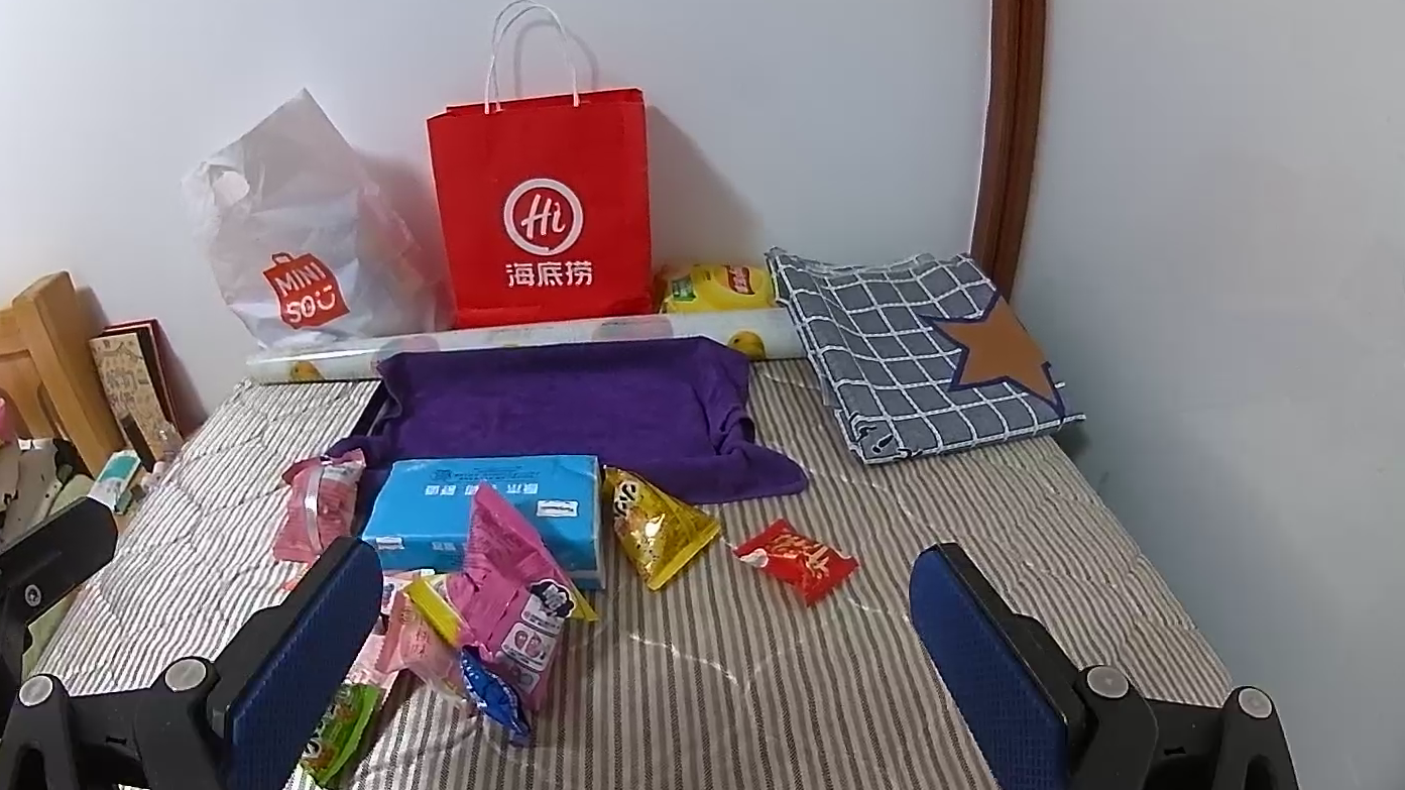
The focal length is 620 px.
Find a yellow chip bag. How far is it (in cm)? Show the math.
Pixel: (665, 534)
Opposite edges: (604, 469), (689, 560)
Size in the image = √((689 - 604)² + (560 - 469)²) = 125 px
True size ≈ 8.7 cm
Depth = focal length × true size / size in the image = 620 × 8.7 / 125 = 43.2 cm
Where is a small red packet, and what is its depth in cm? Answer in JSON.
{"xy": [783, 552], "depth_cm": 38.7}
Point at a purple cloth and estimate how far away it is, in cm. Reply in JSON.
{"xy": [660, 411], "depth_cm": 57.3}
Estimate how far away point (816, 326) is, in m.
0.587
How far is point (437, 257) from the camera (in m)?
0.749
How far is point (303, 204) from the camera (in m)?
0.555
